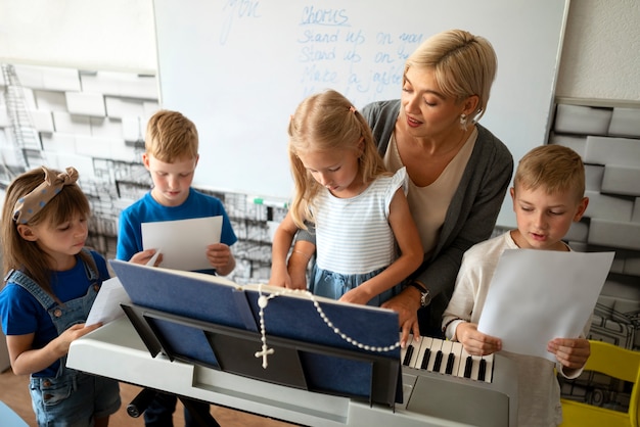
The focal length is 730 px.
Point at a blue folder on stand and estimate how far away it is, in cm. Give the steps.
Location: (287, 332)
Endpoints: (124, 287), (400, 367)
Apparent size = sqrt((400 - 124)**2 + (367 - 287)**2) = 287 px
Real size ~ 49.3 cm
Depth = focal length * real size / apparent size = 730 * 49.3 / 287 = 125.4 cm
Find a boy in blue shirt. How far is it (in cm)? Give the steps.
Location: (171, 205)
Endpoints: (168, 110), (171, 423)
Apparent size = sqrt((171 - 168)**2 + (423 - 110)**2) = 313 px
Real size ~ 78.8 cm
Depth = focal length * real size / apparent size = 730 * 78.8 / 313 = 183.8 cm
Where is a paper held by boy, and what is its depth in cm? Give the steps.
Location: (542, 297)
Endpoints: (483, 332), (613, 254)
Apparent size = sqrt((613 - 483)**2 + (332 - 254)**2) = 152 px
Real size ~ 28.9 cm
Depth = focal length * real size / apparent size = 730 * 28.9 / 152 = 138.8 cm
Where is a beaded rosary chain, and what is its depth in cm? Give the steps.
Location: (322, 315)
Endpoints: (260, 314), (399, 345)
Apparent size = sqrt((399 - 260)**2 + (345 - 314)**2) = 142 px
Real size ~ 23.3 cm
Depth = focal length * real size / apparent size = 730 * 23.3 / 142 = 119.8 cm
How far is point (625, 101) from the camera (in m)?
2.104
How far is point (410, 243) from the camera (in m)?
1.589
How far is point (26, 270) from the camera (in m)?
1.652
